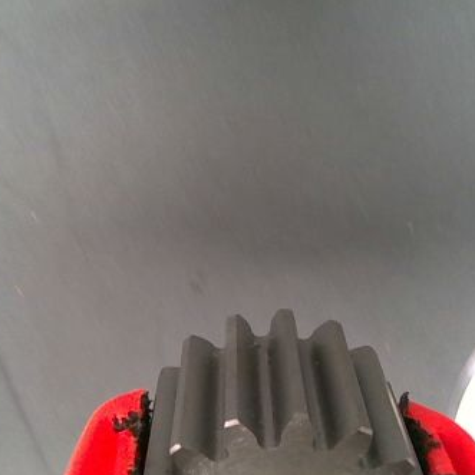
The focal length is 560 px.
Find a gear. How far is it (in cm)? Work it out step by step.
Position in the image: (283, 464)
Opposite edges: (144, 466), (412, 450)
Size in the image = sqrt((412 - 144)^2 + (466 - 450)^2) = 268 px
Physical size: about 3.6 cm
Distance from the camera = focal length * physical size / size in the image = 560 * 3.6 / 268 = 7.5 cm
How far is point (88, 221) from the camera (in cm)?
17.4
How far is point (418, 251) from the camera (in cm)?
17.7
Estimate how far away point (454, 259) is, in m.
0.178
